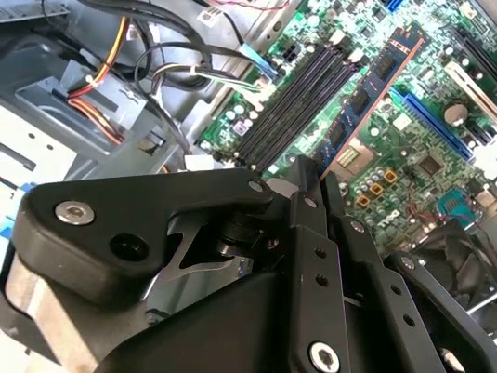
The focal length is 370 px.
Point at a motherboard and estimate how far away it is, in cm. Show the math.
Position in the image: (455, 113)
Edge pixels: (284, 29), (492, 187)
Apparent size = √((492 - 284)² + (187 - 29)²) = 261 px
Real size ≈ 24.4 cm
Distance = focal length × real size / apparent size = 370 × 24.4 / 261 = 34.6 cm
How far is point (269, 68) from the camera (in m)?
0.30
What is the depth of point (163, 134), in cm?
33.7
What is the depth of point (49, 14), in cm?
27.6
